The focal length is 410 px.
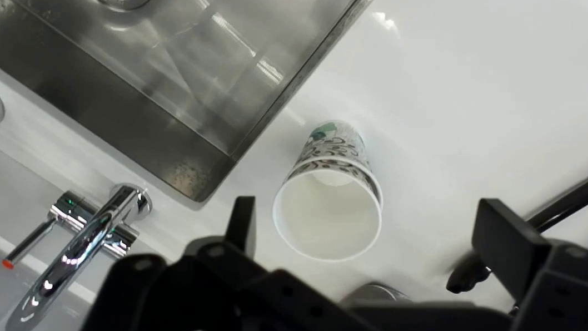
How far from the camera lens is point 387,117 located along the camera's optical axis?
428 mm

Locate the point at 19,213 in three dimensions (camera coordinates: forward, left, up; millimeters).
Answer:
(470, 320, -56)

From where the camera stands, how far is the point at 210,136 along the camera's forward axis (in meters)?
0.660

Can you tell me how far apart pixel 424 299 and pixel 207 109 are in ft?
1.372

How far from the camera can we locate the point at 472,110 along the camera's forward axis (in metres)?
0.413

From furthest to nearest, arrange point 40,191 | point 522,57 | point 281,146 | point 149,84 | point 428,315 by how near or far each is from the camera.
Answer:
point 149,84
point 40,191
point 281,146
point 522,57
point 428,315

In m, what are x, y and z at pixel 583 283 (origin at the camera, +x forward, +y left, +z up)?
(0.095, -0.067, -0.027)

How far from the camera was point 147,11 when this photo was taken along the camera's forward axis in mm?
587

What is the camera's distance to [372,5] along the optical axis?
38.1 cm

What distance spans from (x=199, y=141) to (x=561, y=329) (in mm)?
610

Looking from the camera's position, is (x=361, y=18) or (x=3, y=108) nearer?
(x=361, y=18)

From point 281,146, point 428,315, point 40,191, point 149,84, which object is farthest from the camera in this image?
point 149,84

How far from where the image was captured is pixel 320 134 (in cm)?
40.8

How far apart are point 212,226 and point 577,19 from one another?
441 mm

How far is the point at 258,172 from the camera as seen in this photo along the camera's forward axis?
1.572ft

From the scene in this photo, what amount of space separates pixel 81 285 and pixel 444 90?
1.468 ft

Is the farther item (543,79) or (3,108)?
(3,108)

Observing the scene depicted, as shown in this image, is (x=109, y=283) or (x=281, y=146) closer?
(x=109, y=283)

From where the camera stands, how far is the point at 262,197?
0.496 m

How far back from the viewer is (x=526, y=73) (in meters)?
0.389

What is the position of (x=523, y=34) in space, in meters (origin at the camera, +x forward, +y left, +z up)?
(0.375, -0.208, 0.119)

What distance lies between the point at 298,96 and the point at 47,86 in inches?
13.13

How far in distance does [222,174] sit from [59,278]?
34.6 centimetres
